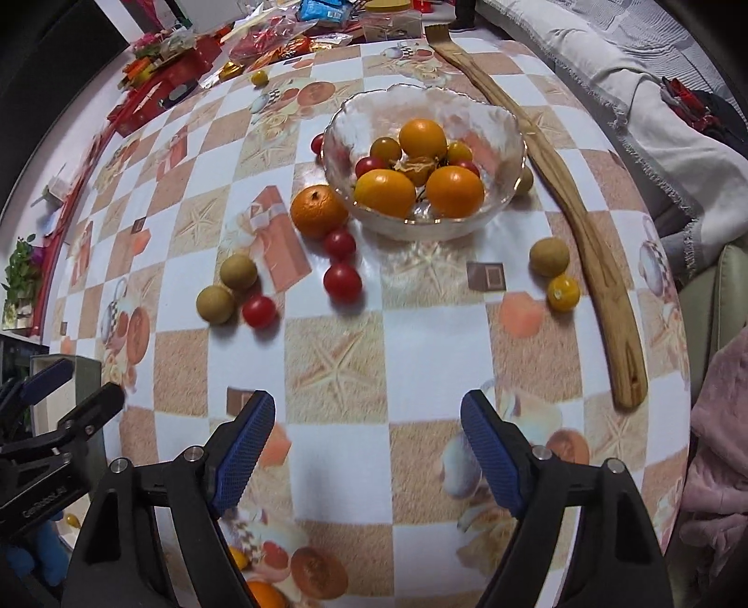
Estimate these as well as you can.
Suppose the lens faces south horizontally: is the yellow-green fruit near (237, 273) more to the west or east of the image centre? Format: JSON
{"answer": "east"}
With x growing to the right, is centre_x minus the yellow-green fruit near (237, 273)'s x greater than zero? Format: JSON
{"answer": "yes"}
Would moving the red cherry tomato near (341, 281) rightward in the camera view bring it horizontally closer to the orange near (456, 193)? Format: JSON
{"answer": "yes"}
